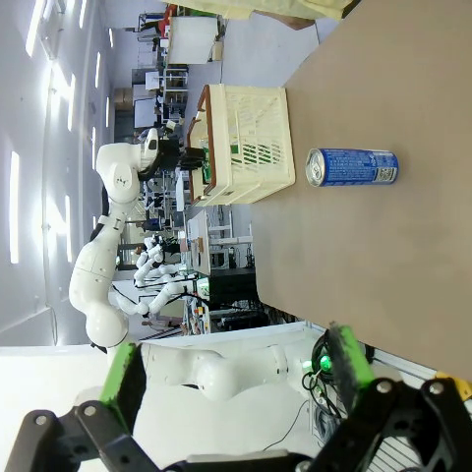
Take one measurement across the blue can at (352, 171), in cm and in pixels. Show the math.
Actual size ≈ 5.0 cm
Opposite edges: (352, 149), (352, 185)
Size in pixels = 185 - 149 = 36 px
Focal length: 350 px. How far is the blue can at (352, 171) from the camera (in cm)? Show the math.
Depth = focal length · actual size / size in pixels = 350 · 5.0 / 36 = 48.6 cm
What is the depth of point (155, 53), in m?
5.21
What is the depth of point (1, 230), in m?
2.65
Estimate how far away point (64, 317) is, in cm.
394.0
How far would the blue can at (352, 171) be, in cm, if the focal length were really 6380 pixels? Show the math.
Depth = focal length · actual size / size in pixels = 6380 · 5.0 / 36 = 886.1 cm
